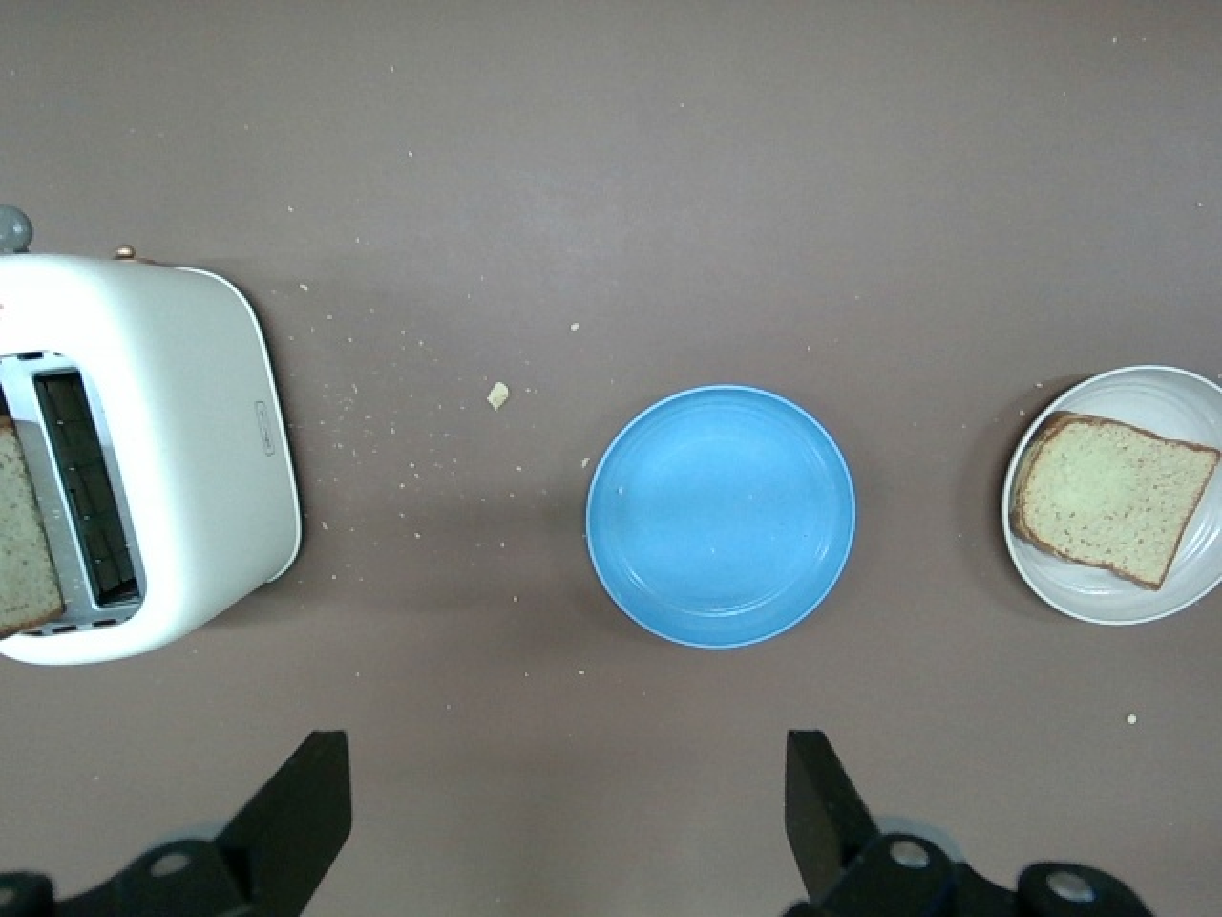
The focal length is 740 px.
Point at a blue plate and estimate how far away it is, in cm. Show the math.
Pixel: (720, 518)
Endpoints: (585, 516), (856, 516)
Apparent size = 856 − 585 = 271 px
Real size ≈ 20.0 cm
Depth = focal length × real size / apparent size = 740 × 20.0 / 271 = 54.6 cm
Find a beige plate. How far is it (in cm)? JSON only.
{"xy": [1192, 411], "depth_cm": 55.5}
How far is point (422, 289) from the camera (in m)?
0.532
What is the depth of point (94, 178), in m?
0.513
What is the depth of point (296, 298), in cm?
53.1
